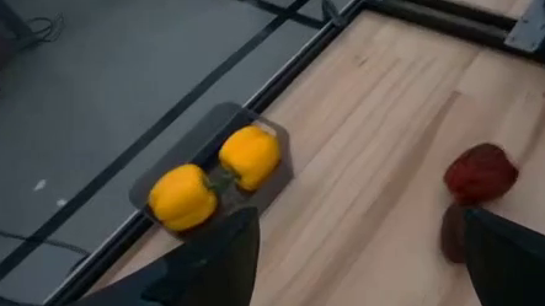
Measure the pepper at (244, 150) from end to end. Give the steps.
Actual span ~ 7.6 cm
Edge pixels: (229, 136), (269, 172)
Apparent span = sqrt((269 - 229)**2 + (172 - 136)**2) = 54 px
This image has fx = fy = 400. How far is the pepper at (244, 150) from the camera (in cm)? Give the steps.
Distance = focal length * actual span / apparent span = 400 * 7.6 / 54 = 56.3 cm
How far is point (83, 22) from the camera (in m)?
2.448
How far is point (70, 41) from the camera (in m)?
2.346
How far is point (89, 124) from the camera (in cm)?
192.2
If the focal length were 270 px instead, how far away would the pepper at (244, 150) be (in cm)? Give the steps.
Distance = focal length * actual span / apparent span = 270 * 7.6 / 54 = 38.0 cm
